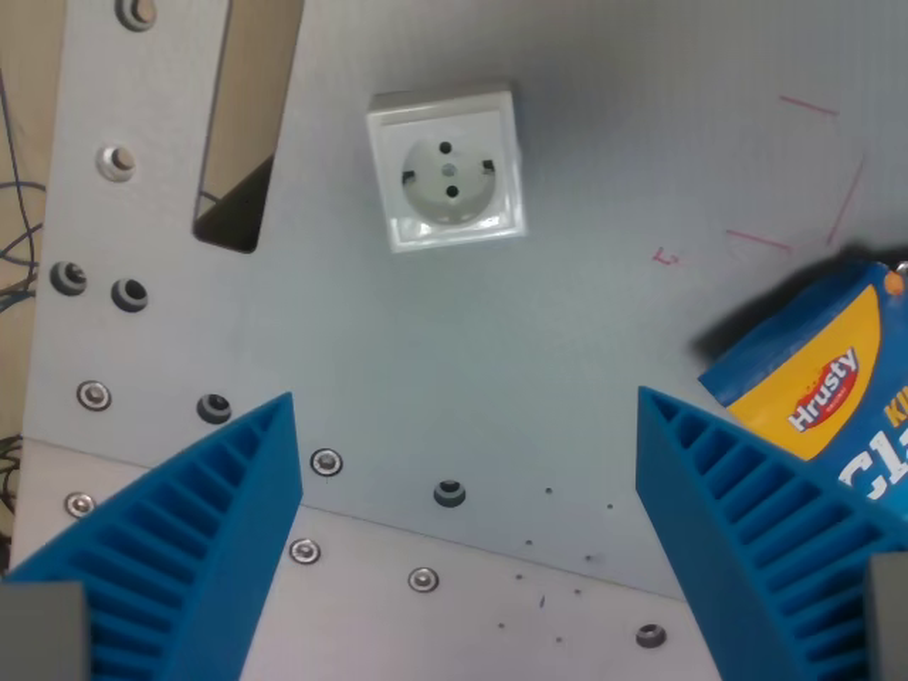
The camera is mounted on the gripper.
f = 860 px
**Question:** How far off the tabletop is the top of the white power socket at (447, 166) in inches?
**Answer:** Measured up from the tabletop, the highest point of the white power socket at (447, 166) is at 1.9in.

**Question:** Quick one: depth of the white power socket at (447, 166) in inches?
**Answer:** The distance from the camera to the white power socket at (447, 166) comes out to 14.7in.

